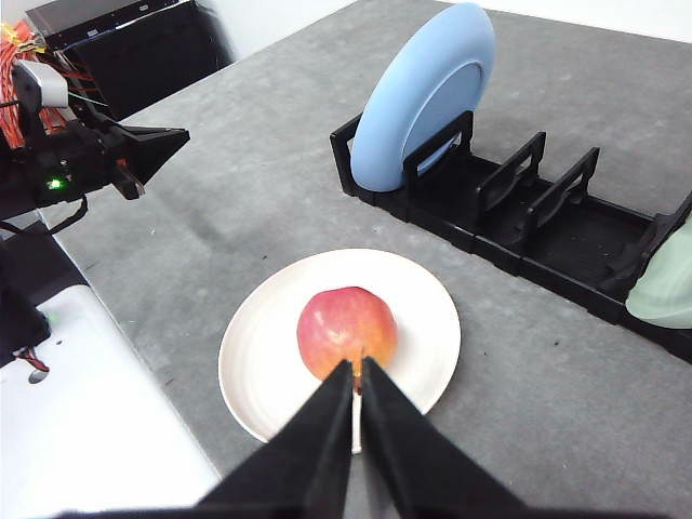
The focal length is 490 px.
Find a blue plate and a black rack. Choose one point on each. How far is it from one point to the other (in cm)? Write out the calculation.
Blue plate: pixel (436, 78), depth ≈ 41.5 cm
Black rack: pixel (585, 248), depth ≈ 44.7 cm
Offset across the image ≈ 20.1 cm
Depth offset = 44.7 − 41.5 = 3.2 cm
Straight-line distance = √(offset across the image² + depth offset²) = √(20.1² + 3.2²) = 20.4 cm
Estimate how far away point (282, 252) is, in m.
0.527
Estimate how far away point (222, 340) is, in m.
0.457
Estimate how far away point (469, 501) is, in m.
0.067
